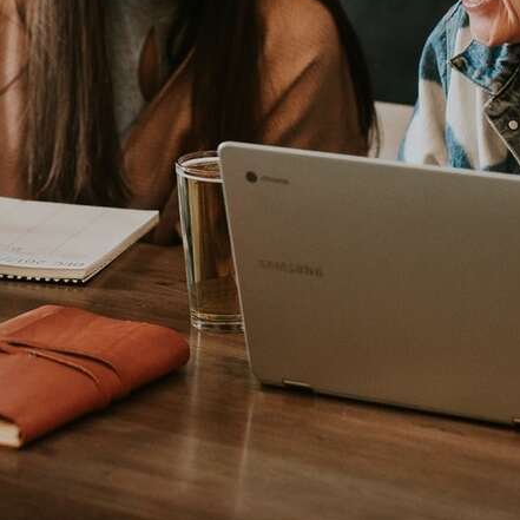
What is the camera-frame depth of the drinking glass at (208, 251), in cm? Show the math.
Opposite edges: (195, 155), (217, 328)
Real size parallel to the image plane ~ 17.5 cm
Apparent size = sqrt((217 - 195)**2 + (328 - 155)**2) = 174 px
Focal length ~ 1590 px
Distance from the camera = focal length * real size / apparent size = 1590 * 17.5 / 174 = 159.9 cm
